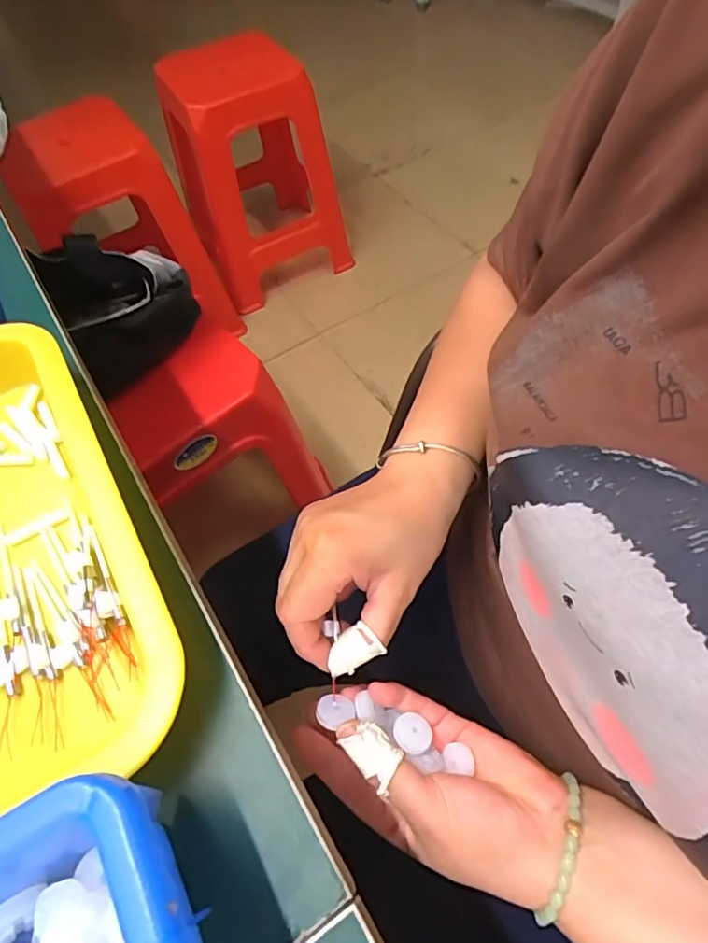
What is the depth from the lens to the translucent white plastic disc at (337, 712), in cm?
28.6
